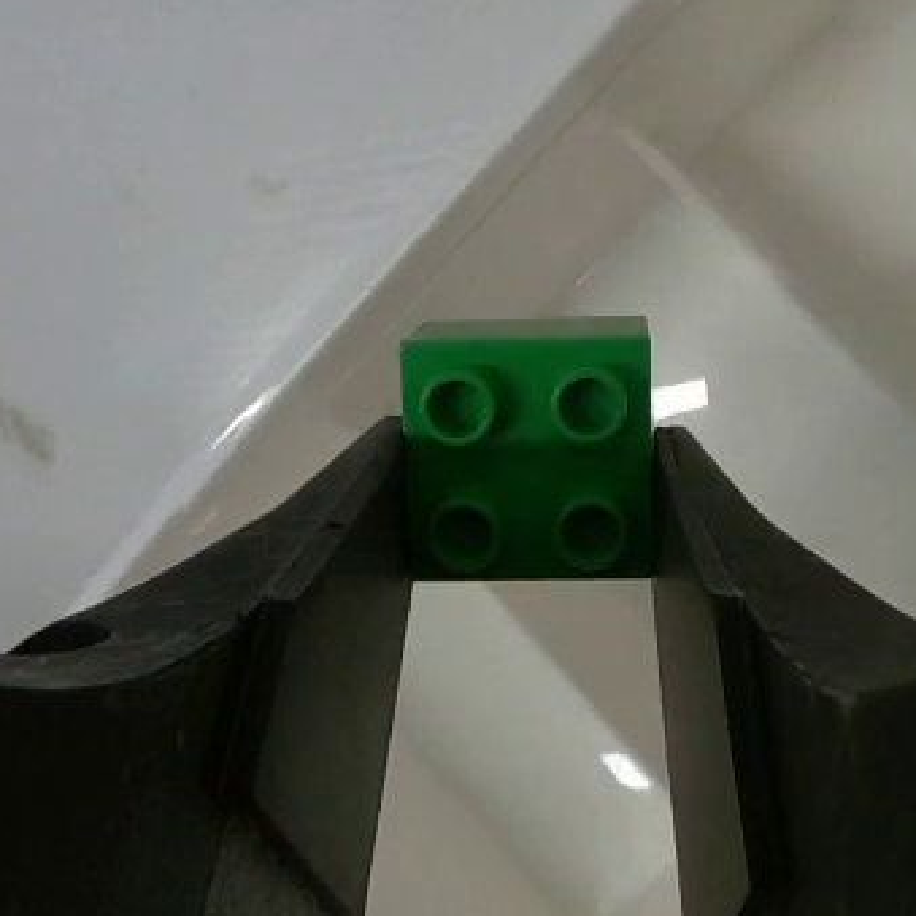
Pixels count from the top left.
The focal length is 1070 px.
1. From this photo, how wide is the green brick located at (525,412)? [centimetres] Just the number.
3.0
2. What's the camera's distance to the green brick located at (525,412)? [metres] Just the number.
0.130
